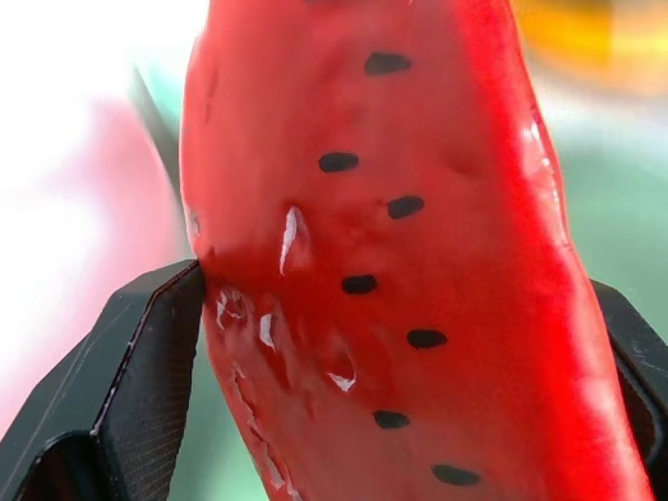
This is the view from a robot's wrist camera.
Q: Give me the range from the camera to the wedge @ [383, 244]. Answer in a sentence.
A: It's roughly 0.063 m from the lens.
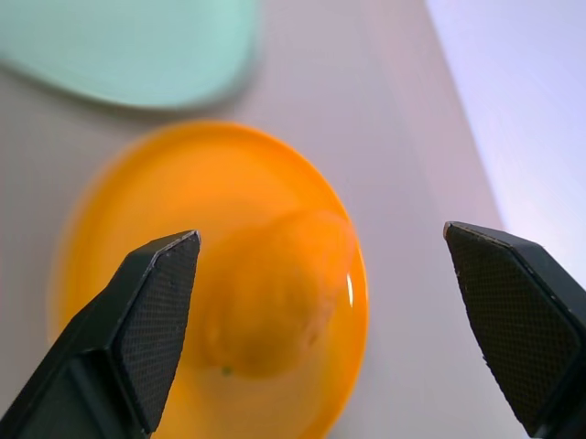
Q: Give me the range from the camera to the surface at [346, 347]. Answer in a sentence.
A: It's roughly 0.232 m from the lens.
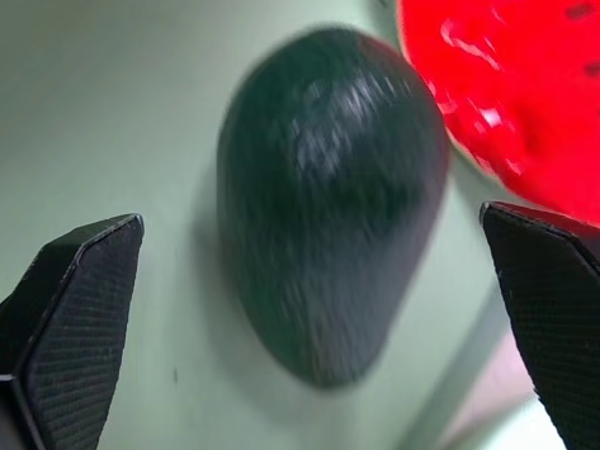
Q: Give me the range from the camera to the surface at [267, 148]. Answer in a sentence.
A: It's roughly 0.096 m from the lens.
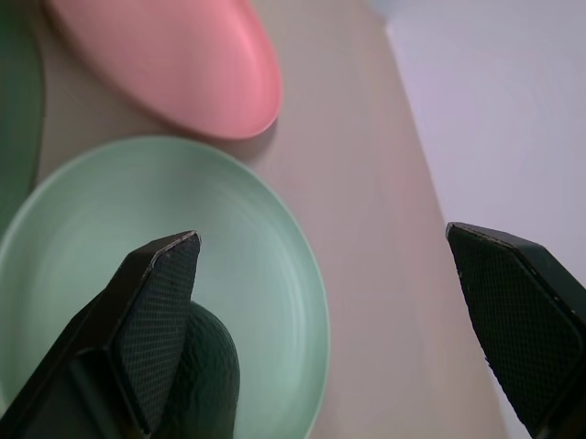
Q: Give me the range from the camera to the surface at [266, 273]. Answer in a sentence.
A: It's roughly 0.250 m from the lens.
